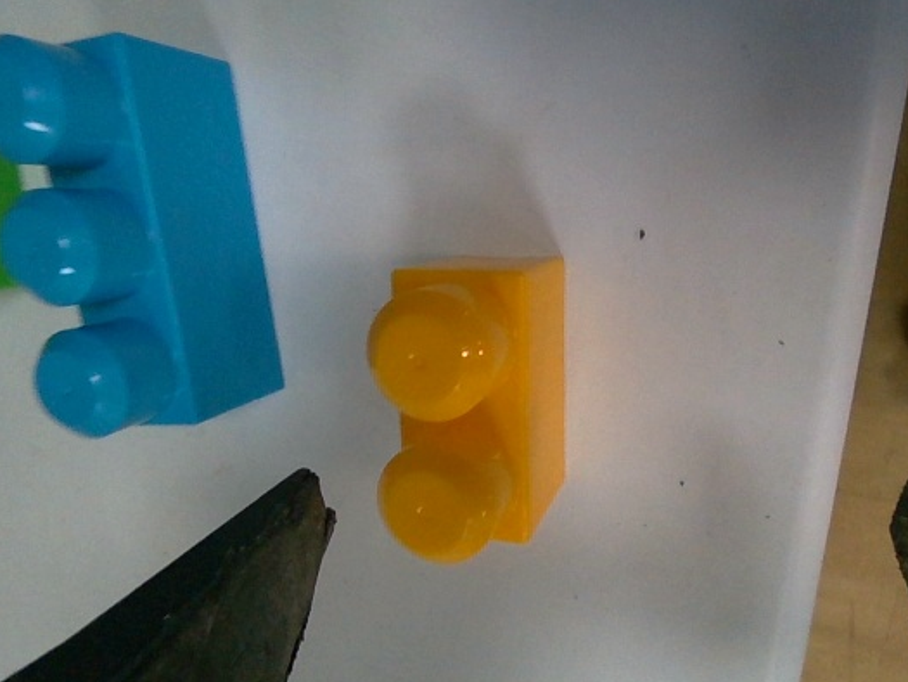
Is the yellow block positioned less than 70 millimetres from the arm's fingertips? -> Yep
